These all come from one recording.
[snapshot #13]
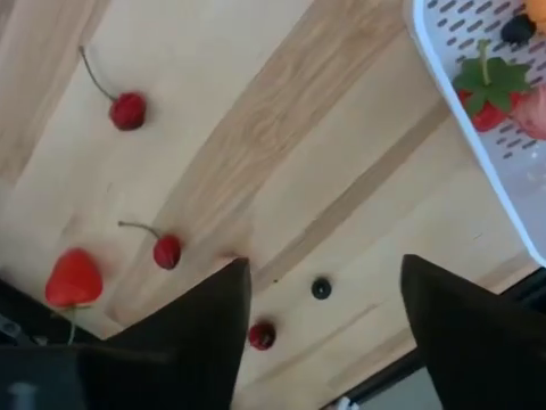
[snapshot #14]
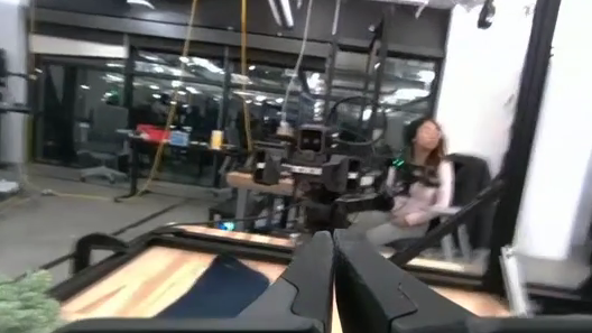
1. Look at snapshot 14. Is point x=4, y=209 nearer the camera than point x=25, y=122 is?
yes
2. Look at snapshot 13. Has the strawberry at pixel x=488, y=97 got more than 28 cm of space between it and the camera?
no
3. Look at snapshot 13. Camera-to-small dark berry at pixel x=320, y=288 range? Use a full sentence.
The camera is separated from the small dark berry at pixel x=320, y=288 by 27.6 cm.
